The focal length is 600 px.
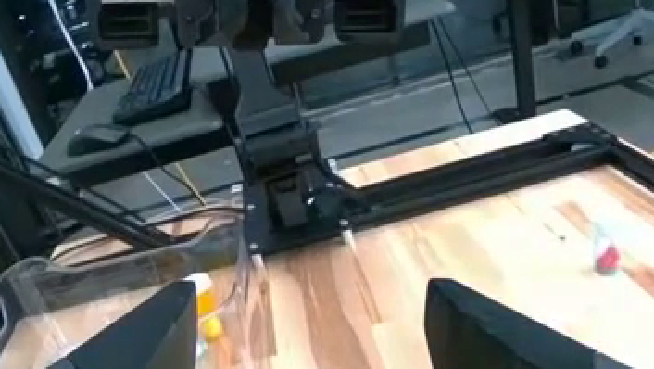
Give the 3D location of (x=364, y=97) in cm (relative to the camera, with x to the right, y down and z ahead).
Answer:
(21.8, -53.6, 377.7)

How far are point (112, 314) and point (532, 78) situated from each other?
8.526 ft

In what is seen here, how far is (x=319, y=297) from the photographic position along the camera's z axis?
612 millimetres

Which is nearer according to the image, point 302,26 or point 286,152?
point 302,26

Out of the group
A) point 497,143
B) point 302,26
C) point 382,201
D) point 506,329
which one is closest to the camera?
point 506,329

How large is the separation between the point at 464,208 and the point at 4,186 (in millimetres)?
519

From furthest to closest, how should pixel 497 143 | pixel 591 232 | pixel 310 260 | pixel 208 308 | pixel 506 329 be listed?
pixel 497 143 → pixel 310 260 → pixel 591 232 → pixel 208 308 → pixel 506 329

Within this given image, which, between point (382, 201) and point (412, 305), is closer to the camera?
point (412, 305)

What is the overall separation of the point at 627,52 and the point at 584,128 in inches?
126.51

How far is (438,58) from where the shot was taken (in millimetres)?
3766

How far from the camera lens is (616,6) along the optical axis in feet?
12.228

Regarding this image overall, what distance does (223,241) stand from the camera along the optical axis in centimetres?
66.9

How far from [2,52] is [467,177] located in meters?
3.418

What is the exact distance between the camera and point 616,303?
1.697 ft

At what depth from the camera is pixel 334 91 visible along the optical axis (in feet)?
12.279

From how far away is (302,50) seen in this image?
3.400ft

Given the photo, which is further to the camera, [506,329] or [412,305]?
[412,305]

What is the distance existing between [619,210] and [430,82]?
3.216 meters

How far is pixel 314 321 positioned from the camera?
576 mm

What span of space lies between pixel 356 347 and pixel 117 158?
0.637 m

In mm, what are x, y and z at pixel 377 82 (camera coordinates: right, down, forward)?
(296, -625, 3768)

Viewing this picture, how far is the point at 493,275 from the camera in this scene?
585 millimetres

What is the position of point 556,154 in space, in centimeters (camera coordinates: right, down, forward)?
(26.8, -3.4, 74.1)
